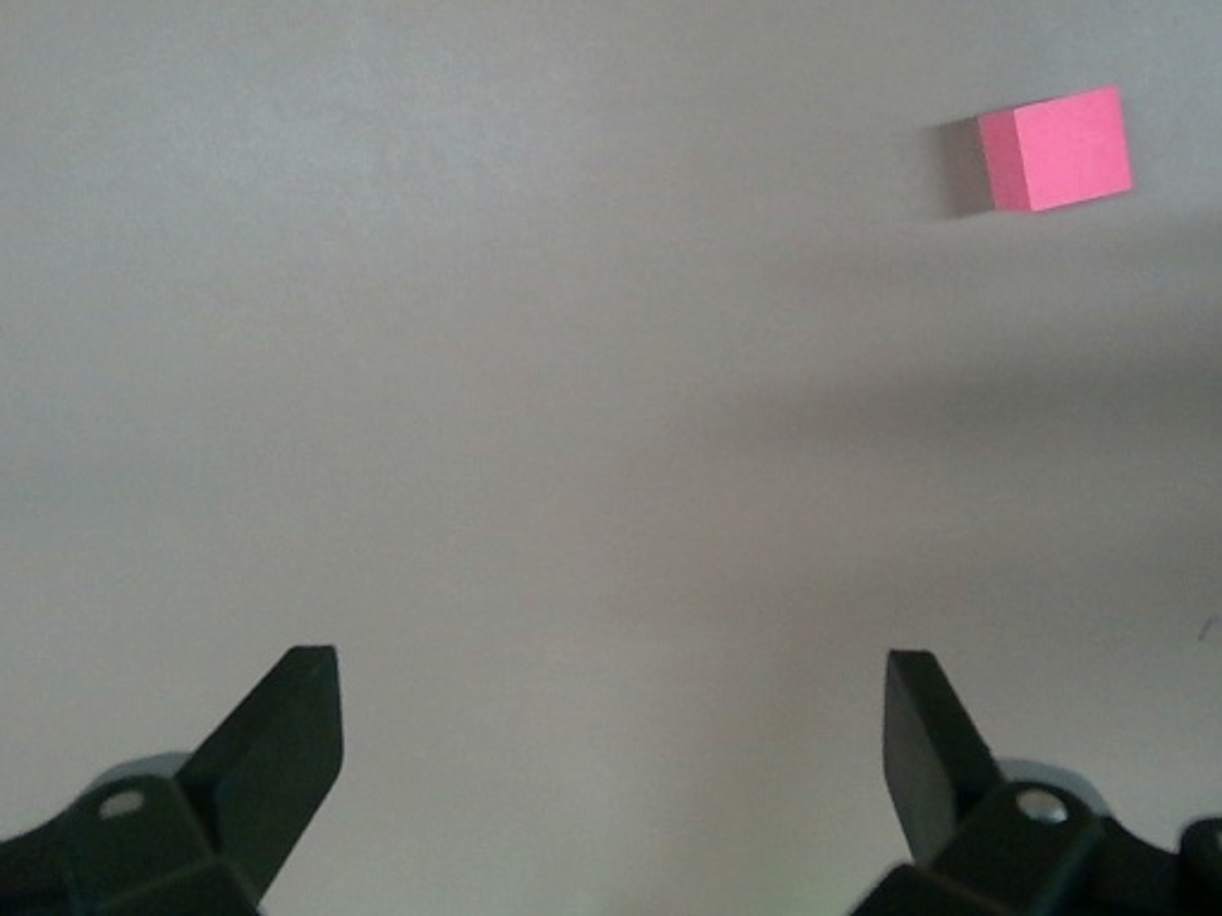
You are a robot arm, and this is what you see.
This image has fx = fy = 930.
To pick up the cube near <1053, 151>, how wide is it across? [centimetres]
7.5 centimetres
